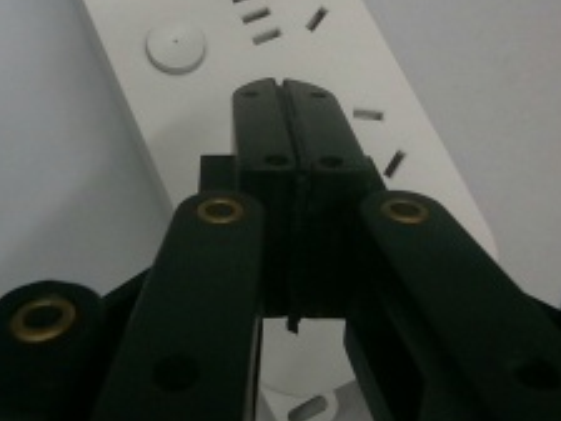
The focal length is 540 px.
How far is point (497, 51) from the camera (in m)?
0.178
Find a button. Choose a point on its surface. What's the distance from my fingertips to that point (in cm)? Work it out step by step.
Where the fingertips would meet: pixel (289, 181), depth ≈ 11.2 cm
Button: pixel (174, 46), depth ≈ 13.3 cm
Ahead = object depth − fingertip depth = 13.3 − 11.2 = 2.1 cm
Right of the fingertips ≈ -2.6 cm
Down from the fingertips ≈ -3.2 cm
Straight-line distance = √(ahead² + right² + down²) = √(2.1² + (-2.6)² + (-3.2)²) = 4.6 cm
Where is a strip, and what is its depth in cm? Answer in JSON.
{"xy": [249, 11], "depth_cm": 13.9}
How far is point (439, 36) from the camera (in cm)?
17.8
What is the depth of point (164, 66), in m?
0.132
